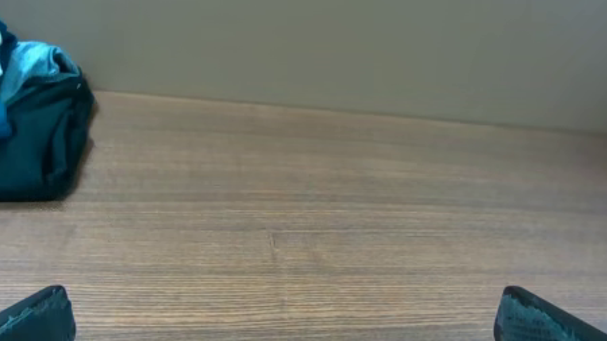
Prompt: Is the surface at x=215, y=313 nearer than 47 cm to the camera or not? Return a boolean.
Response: True

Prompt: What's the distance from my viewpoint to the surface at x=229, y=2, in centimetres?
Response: The distance between the lens and the surface at x=229, y=2 is 52.9 cm.

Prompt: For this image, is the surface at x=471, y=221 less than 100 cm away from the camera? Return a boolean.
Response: True

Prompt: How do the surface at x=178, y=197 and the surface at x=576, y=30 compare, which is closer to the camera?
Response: Out of the surface at x=178, y=197 and the surface at x=576, y=30, closest to the camera is the surface at x=178, y=197.

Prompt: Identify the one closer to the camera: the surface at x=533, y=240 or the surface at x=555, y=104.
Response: Of the surface at x=533, y=240 and the surface at x=555, y=104, nearest the camera position is the surface at x=533, y=240.

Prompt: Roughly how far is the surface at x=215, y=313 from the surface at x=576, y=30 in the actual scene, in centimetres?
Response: Measured point to point, the surface at x=215, y=313 and the surface at x=576, y=30 are 64.6 cm apart.

